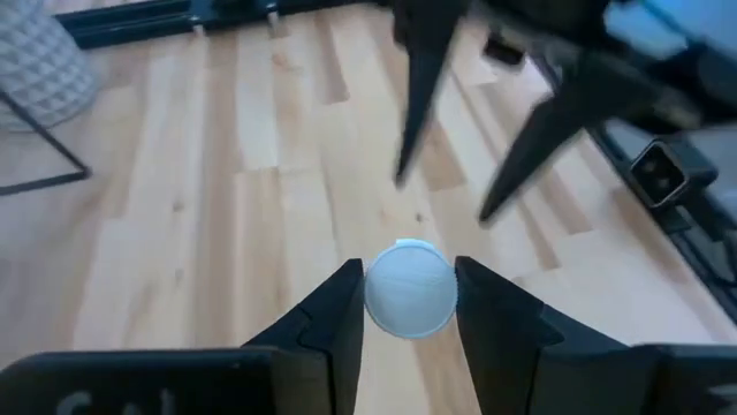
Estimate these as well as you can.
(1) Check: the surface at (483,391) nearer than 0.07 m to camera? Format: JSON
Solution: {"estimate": false}
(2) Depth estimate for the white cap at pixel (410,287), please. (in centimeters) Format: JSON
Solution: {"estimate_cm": 9.5}
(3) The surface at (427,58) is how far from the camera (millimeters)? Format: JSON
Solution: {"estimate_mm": 158}
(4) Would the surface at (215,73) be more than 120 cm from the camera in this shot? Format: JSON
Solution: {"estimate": false}
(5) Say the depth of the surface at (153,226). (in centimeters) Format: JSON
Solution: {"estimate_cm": 34.9}
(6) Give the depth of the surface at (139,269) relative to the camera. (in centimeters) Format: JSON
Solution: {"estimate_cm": 32.4}
